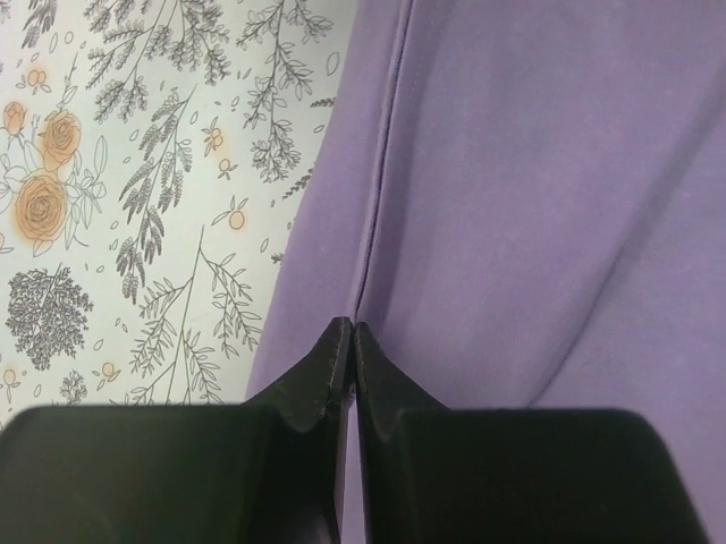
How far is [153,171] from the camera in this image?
0.738 feet

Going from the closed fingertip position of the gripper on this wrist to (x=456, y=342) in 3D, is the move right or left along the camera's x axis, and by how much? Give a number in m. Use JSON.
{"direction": "right", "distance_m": 0.040}

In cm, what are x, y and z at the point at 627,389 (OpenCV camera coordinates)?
(9.8, 4.0, 15.7)

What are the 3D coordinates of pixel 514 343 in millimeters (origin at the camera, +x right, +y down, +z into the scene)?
(59, 25, 164)

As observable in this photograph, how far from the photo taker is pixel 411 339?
173mm

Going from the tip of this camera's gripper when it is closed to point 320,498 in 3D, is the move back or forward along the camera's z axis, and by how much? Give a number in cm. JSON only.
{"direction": "back", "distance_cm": 9.0}

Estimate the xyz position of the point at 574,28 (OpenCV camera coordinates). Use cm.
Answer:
(7.9, -8.8, 15.7)

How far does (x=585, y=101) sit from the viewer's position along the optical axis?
0.512 feet

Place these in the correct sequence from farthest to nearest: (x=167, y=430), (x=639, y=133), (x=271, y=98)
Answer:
1. (x=271, y=98)
2. (x=639, y=133)
3. (x=167, y=430)

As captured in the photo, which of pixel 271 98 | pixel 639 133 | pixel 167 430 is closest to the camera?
pixel 167 430

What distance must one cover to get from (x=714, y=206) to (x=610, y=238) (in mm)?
33

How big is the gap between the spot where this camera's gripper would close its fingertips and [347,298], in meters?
0.025

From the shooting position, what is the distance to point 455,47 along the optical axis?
164mm

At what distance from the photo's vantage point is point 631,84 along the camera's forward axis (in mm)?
151

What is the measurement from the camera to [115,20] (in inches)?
9.22

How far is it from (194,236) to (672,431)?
0.212 m

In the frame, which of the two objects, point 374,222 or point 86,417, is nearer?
point 86,417

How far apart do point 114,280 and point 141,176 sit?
0.184ft

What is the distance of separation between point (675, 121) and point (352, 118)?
111mm

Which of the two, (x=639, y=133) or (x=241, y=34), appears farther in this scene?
(x=241, y=34)

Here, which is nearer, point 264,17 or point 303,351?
point 303,351

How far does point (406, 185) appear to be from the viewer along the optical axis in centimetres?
17.0

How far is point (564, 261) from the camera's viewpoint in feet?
0.520

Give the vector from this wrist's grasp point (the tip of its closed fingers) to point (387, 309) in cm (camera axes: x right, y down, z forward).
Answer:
(1.4, -0.5, 2.4)

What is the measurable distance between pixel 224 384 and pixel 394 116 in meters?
0.142

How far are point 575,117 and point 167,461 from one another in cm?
17.1

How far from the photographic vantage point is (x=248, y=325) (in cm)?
20.7
